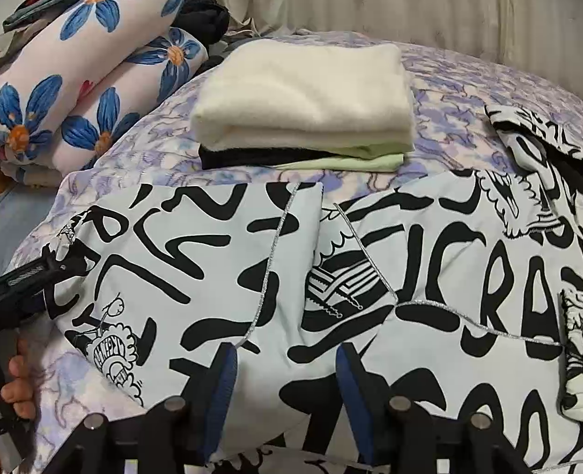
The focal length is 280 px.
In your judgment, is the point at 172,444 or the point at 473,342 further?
the point at 473,342

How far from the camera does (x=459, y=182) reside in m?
0.25

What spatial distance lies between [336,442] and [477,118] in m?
0.51

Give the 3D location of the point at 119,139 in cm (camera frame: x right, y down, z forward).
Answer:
(-37.2, -22.8, 51.4)

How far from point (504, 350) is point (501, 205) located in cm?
14.6

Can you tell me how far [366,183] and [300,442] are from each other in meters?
0.26

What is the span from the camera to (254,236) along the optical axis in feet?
0.80

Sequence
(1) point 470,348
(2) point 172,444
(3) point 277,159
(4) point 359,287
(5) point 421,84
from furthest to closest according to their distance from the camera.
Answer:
(5) point 421,84, (3) point 277,159, (4) point 359,287, (1) point 470,348, (2) point 172,444

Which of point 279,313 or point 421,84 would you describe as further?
point 421,84

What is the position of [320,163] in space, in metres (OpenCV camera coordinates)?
(0.035, -0.090, 0.337)

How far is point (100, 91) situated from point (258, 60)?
1.192 ft

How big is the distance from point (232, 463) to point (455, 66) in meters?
0.94

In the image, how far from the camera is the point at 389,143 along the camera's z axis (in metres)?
0.30

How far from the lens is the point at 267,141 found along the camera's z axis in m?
0.33

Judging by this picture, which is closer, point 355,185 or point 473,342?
point 473,342

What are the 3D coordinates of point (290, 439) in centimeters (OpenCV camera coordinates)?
(0.0, 11.3, 13.0)

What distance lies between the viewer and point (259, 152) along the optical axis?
0.36m

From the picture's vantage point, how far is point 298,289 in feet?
0.65

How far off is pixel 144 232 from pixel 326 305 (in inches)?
7.69

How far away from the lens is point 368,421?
70 mm

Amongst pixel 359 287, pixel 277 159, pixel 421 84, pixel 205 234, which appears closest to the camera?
pixel 359 287

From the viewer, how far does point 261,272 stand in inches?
8.65

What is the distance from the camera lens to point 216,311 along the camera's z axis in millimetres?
203
